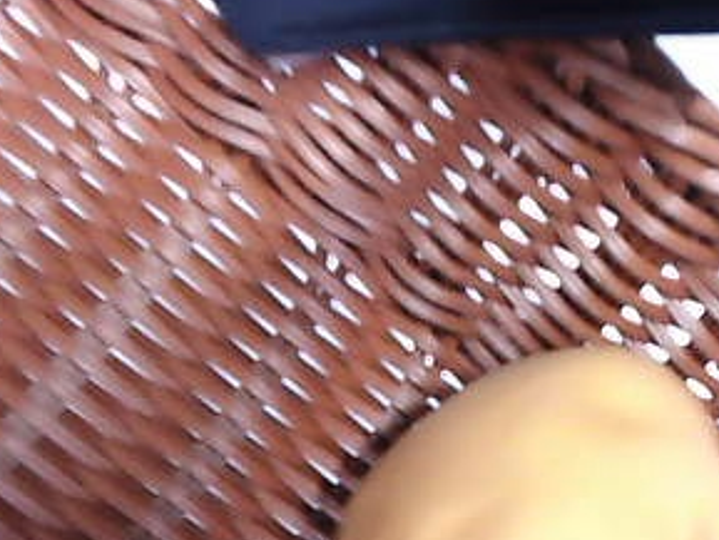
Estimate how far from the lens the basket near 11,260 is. 20cm
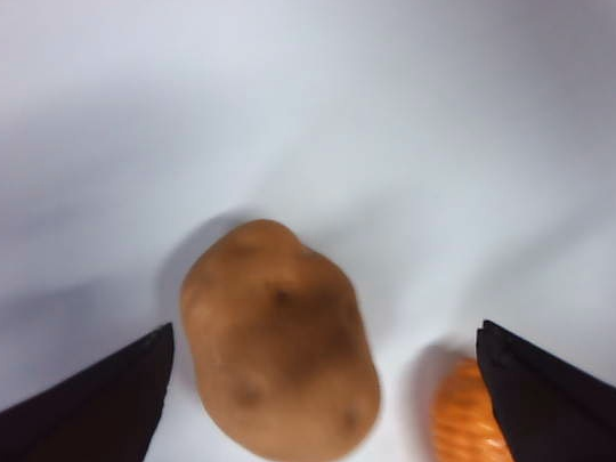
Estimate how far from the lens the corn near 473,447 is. 19cm
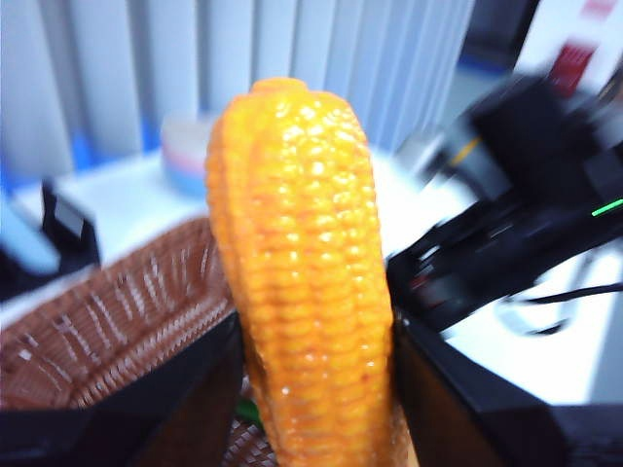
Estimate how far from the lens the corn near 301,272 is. 11cm
